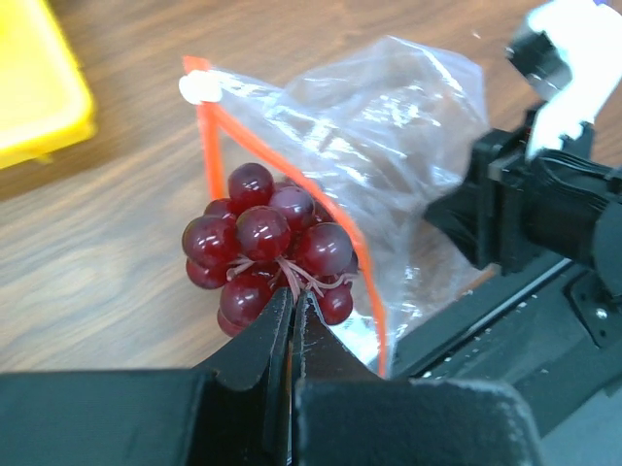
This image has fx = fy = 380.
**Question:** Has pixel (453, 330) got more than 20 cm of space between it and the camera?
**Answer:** Yes.

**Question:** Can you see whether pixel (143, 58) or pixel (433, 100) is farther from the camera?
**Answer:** Pixel (433, 100).

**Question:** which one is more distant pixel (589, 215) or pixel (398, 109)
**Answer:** Pixel (398, 109).

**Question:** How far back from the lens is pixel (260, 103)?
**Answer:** About 31.1 cm.

